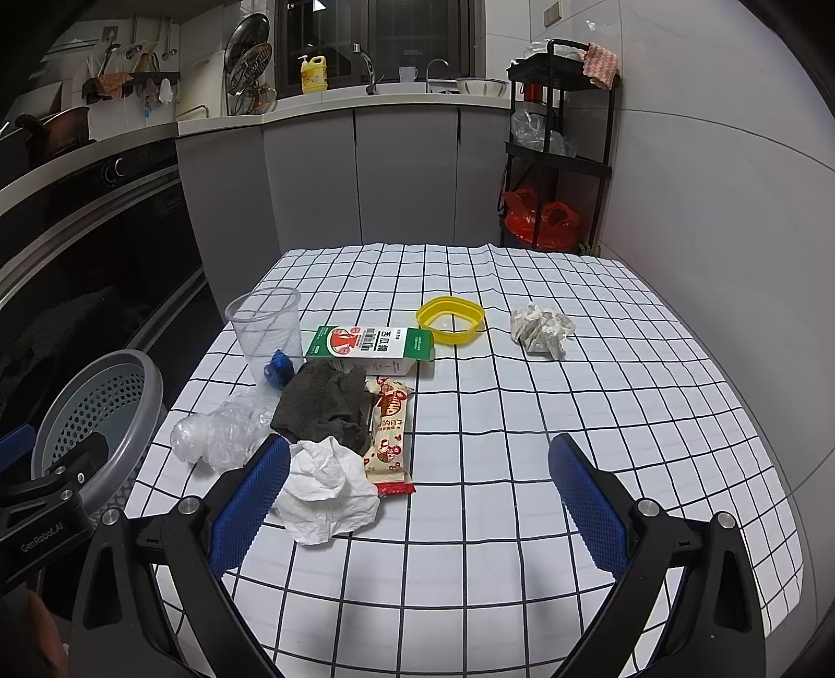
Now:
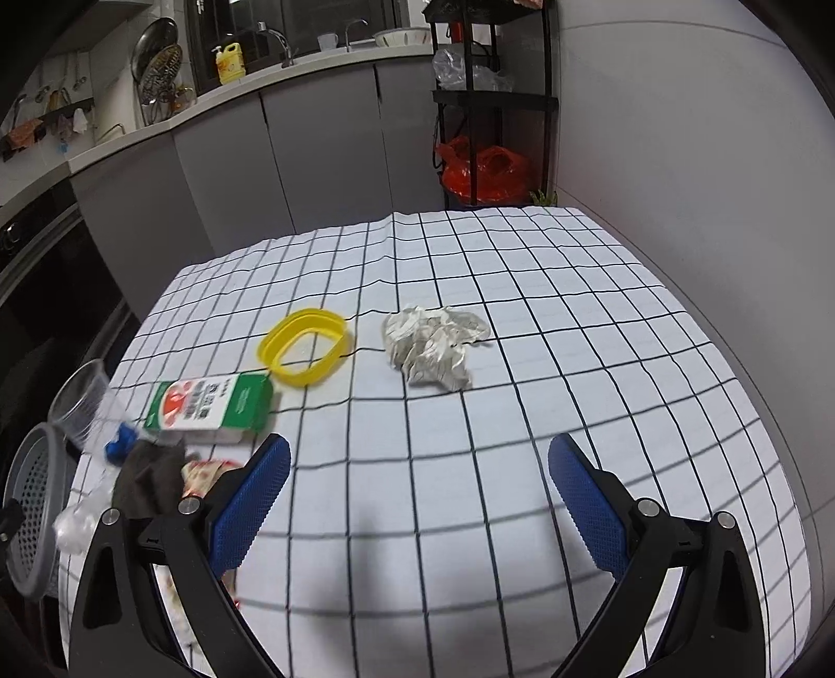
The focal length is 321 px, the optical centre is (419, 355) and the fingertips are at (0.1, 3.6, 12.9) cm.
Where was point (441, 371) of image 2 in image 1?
[552, 344]
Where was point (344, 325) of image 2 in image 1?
[482, 311]
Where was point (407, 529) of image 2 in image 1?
[540, 430]
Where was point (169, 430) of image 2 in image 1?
[343, 357]
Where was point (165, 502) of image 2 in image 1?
[354, 404]
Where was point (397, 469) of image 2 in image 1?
[530, 396]
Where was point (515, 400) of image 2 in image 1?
[591, 370]
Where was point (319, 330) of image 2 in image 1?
[455, 313]
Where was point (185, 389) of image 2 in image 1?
[353, 332]
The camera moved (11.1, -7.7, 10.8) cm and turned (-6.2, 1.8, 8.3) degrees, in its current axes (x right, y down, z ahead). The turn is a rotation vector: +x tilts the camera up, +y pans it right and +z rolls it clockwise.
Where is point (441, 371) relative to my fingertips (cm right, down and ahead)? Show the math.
Match in image 1: (552, 344)
Lens distortion: too large to triangulate
Depth ≈ 21.2 cm
Right of the camera = (x − centre x) × depth ÷ focal length = (441 − 419) × 21.2 ÷ 321 = 1.5 cm
Down from the camera = (y − centre y) × depth ÷ focal length = (371 − 355) × 21.2 ÷ 321 = 1.1 cm
From the fingertips = (right, down, depth) − fingertips = (1.5, 1.1, 21.2) − (0.1, 3.6, 12.9) = (1.4, -2.5, 8.3) cm
Would the fingertips close on that exact spot? no
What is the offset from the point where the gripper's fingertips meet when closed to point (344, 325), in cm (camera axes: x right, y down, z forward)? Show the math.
Match in image 1: (482, 311)
Lens distortion: small
With the camera's turn undone = (482, 311) rotated by (6.2, -1.8, -8.3) degrees = (463, 267)
Parallax in x = 463 − 344 = 119 px
Pixels from centre = 463 − 419 = 44 px
Depth = (focal length × move right − pixels from centre × move ahead) ÷ parallax = (321 × 11.1 − 44 × 10.8) ÷ 119 = (3563.1 − 475.2) ÷ 119 = 3087.9 ÷ 119 = 25.9 cm
Right of the camera ≈ -6.2 cm
Down from the camera ≈ -2.5 cm
From the fingertips = (right, down, depth) − fingertips = (-6.2, -2.5, 25.9) − (0.1, 3.6, 12.9) = (-6.3, -6.1, 13.0) cm
Would the fingertips close on that exact spot? no
